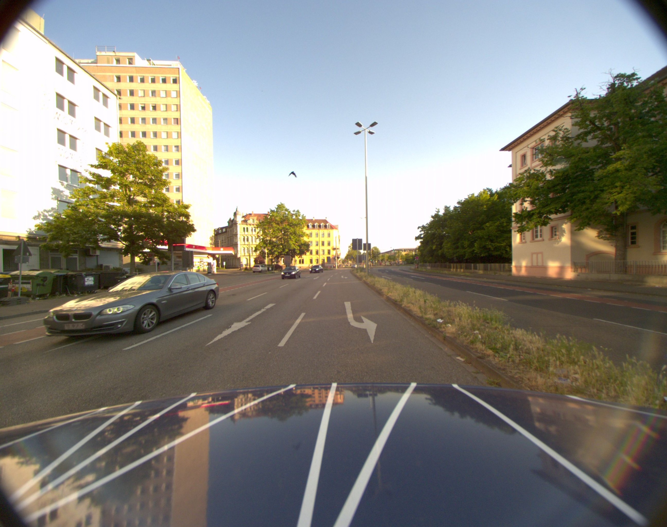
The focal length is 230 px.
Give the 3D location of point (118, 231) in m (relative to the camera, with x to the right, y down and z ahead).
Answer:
(-17.76, -2.84, 19.25)

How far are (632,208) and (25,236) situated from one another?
127 ft

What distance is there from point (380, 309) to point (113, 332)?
7.17 m

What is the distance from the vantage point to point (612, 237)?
15419 mm

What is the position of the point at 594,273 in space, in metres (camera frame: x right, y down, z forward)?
(19.12, 0.57, 17.24)

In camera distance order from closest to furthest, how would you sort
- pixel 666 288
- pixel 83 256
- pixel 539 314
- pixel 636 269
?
pixel 539 314
pixel 666 288
pixel 636 269
pixel 83 256

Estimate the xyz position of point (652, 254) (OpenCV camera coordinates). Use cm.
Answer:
(2108, -79, 1555)

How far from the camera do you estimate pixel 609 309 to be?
778 centimetres

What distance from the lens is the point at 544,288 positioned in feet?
47.1

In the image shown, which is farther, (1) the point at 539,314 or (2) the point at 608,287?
(2) the point at 608,287

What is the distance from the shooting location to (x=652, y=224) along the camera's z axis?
50.9 feet

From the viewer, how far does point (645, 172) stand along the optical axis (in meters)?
13.0

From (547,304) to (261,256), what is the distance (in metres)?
52.1

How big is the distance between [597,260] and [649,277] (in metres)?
4.94

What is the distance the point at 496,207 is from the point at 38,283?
40.5 m

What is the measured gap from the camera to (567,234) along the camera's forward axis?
17.5 metres

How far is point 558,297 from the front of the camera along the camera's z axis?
35.1ft

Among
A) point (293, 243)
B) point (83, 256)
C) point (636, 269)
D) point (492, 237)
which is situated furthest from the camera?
point (293, 243)

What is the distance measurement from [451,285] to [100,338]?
17.4 metres

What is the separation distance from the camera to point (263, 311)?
8.48 metres

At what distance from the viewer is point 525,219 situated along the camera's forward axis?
18.1 metres

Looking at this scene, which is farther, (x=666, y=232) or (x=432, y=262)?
(x=432, y=262)

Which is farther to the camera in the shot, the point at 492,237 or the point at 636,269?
the point at 492,237
